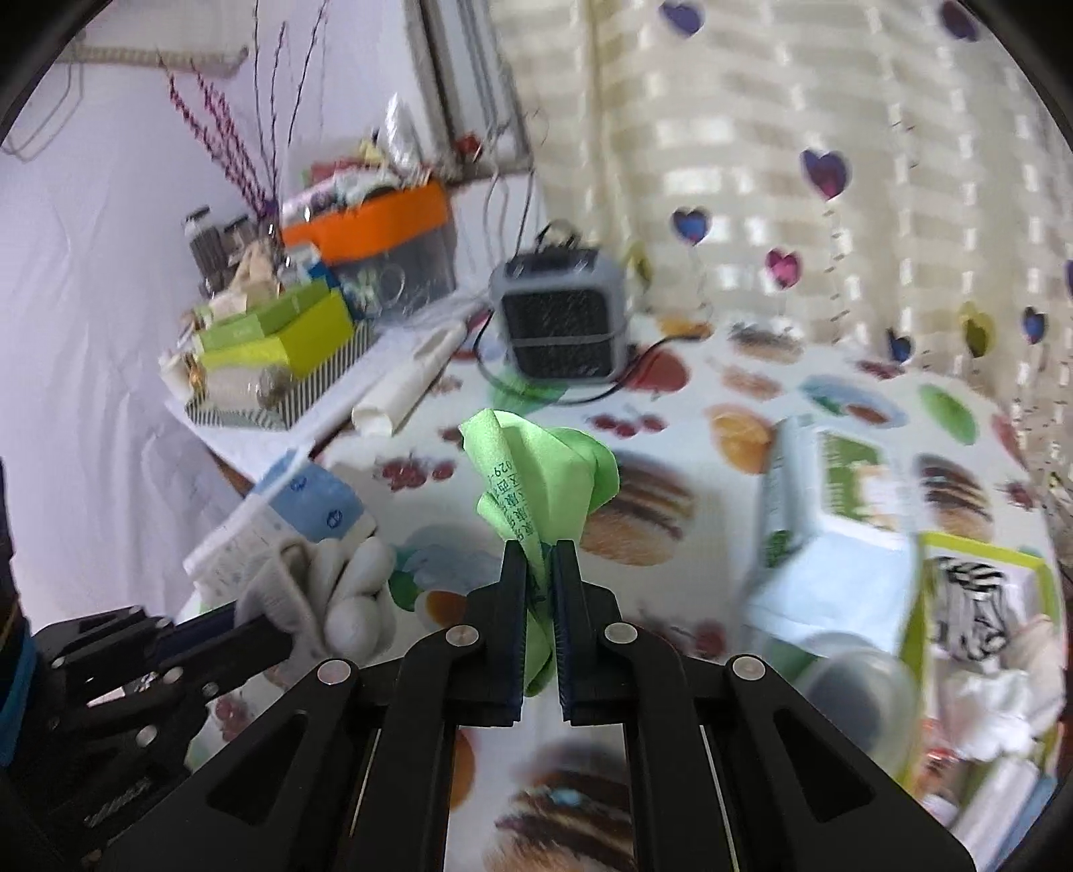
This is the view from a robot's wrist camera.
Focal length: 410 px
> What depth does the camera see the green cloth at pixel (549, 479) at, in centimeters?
about 12 cm
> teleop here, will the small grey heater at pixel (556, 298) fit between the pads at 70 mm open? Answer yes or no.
no
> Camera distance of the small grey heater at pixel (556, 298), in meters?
about 0.33 m
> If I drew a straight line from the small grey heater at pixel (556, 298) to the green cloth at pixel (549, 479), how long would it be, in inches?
about 10 in
